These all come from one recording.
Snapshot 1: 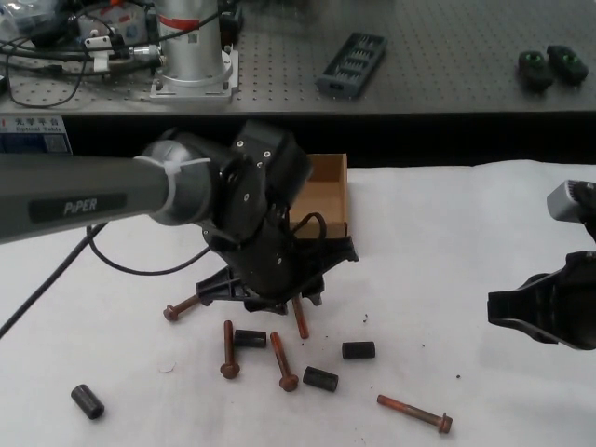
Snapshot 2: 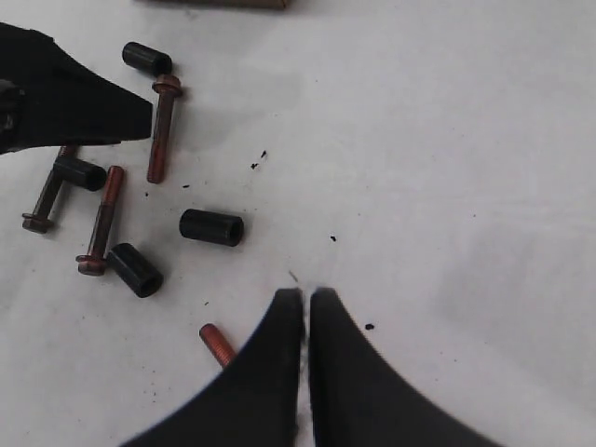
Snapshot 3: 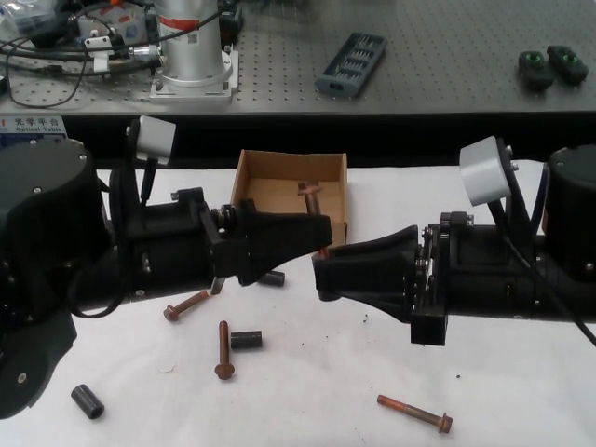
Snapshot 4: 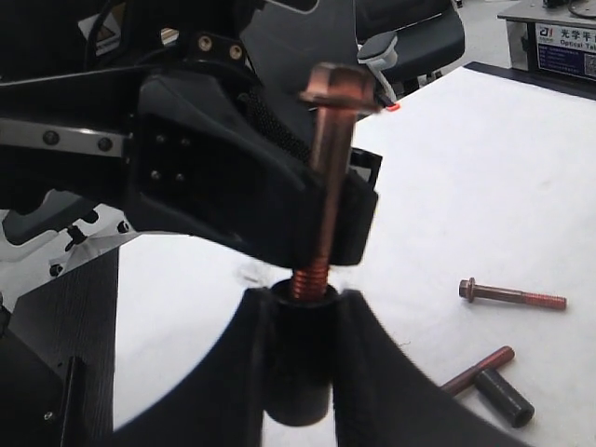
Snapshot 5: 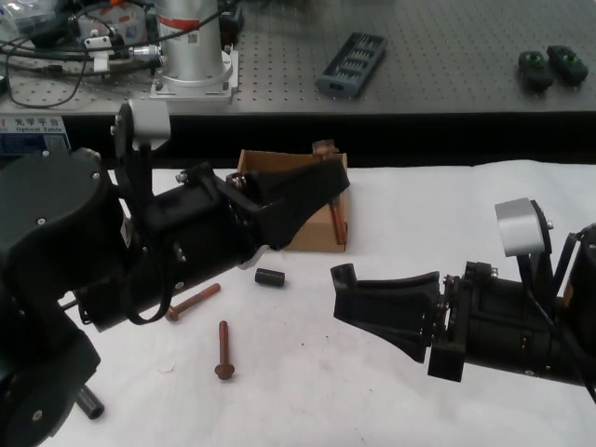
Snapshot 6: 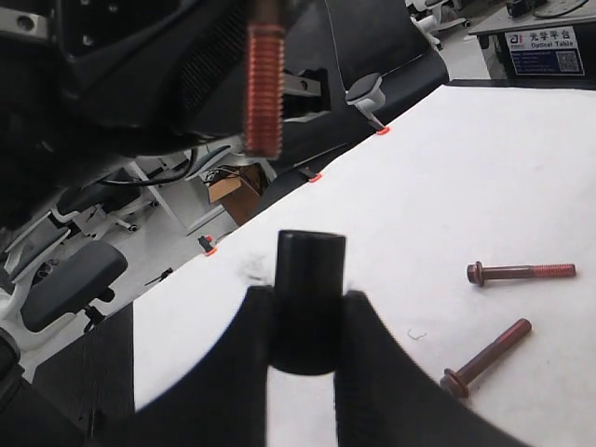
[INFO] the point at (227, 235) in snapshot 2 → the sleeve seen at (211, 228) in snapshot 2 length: 1.1 cm
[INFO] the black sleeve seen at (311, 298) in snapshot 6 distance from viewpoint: 10.8 cm
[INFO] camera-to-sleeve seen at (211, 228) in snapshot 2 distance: 26.5 cm
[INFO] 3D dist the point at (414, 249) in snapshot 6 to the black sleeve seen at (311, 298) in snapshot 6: 35.7 cm
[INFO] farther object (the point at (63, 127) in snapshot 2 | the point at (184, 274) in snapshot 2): The point at (184, 274) in snapshot 2
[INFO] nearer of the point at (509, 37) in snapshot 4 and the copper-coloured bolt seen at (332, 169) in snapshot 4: The copper-coloured bolt seen at (332, 169) in snapshot 4
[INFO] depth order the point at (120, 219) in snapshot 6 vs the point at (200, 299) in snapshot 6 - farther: The point at (120, 219) in snapshot 6
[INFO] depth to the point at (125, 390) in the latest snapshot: 49.7 cm
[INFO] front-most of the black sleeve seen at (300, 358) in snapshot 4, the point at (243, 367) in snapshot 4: The point at (243, 367) in snapshot 4
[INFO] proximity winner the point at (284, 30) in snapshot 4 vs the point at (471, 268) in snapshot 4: The point at (471, 268) in snapshot 4
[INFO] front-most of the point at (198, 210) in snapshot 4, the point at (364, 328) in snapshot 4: The point at (364, 328) in snapshot 4
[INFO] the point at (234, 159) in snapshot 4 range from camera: 12.6 cm
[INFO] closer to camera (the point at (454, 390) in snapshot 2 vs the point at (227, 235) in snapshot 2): The point at (454, 390) in snapshot 2
